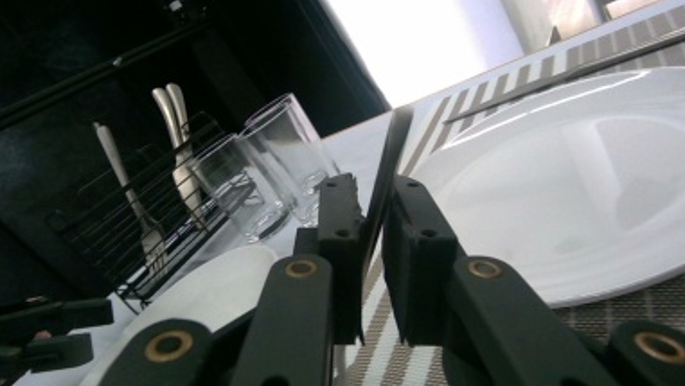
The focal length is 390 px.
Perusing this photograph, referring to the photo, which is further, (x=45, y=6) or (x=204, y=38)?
(x=204, y=38)

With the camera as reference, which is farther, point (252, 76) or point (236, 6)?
point (252, 76)

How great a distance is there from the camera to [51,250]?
3.670 ft

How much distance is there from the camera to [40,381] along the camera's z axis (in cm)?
41.7

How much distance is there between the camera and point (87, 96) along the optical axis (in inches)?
47.77

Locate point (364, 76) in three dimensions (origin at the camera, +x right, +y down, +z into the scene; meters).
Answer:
(0.114, -0.625, 2.076)

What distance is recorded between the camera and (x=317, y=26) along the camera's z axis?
1508 mm

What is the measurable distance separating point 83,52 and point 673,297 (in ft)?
5.095

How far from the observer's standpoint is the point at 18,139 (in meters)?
1.090

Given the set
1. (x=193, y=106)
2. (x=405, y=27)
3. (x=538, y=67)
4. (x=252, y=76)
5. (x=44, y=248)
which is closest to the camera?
(x=538, y=67)

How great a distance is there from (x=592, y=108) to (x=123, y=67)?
1.372 m

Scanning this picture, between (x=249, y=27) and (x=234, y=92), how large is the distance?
26.9cm

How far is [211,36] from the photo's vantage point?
1578 mm

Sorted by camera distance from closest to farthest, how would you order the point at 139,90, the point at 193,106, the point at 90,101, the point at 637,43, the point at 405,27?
the point at 637,43 → the point at 90,101 → the point at 139,90 → the point at 193,106 → the point at 405,27

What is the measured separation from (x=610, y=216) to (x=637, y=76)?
0.117 metres

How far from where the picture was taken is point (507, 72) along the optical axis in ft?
1.377

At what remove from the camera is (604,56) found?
0.324 meters

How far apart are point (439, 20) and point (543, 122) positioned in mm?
1671

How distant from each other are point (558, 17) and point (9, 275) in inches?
116.55

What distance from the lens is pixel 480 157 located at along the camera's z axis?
28.5 cm

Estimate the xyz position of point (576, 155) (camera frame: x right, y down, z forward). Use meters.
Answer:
(0.141, -0.023, 0.238)

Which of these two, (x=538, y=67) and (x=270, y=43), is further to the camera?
(x=270, y=43)

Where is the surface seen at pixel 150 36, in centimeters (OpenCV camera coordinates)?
(-72.0, -58.6, 142.6)
